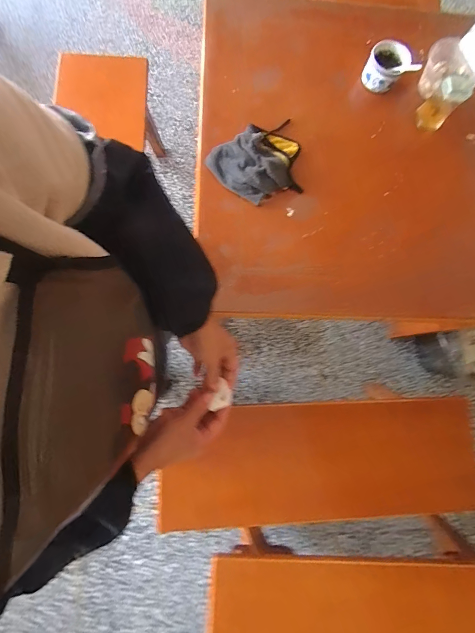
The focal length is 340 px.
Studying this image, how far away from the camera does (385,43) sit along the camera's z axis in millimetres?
777

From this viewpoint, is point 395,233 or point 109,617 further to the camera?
point 109,617

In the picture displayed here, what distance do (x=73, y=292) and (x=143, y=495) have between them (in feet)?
4.07

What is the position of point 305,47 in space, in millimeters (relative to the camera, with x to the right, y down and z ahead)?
(185, -745, 859)

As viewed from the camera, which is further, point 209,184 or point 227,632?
point 227,632

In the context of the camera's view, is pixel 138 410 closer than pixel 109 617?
Yes

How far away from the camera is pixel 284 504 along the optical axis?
0.91m

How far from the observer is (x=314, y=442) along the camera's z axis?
944 millimetres

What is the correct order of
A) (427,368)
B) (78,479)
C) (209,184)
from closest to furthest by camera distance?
1. (78,479)
2. (209,184)
3. (427,368)

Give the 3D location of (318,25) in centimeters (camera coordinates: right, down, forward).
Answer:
(22.8, -83.0, 88.0)

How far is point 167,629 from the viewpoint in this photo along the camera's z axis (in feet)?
3.99

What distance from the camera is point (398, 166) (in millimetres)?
801

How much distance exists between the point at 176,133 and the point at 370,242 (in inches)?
45.75

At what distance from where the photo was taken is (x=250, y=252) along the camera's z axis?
73.3 centimetres

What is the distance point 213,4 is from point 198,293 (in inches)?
37.87

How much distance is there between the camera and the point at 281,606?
0.99 metres

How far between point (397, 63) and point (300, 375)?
41.45 inches

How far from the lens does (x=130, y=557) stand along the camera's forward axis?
1.24 meters

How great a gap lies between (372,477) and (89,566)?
98.0 centimetres

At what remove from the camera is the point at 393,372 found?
4.662 ft

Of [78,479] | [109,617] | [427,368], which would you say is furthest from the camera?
[427,368]

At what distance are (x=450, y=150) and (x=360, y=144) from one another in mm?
247

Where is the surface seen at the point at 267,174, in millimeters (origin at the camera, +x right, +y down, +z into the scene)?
(67, -328, 736)
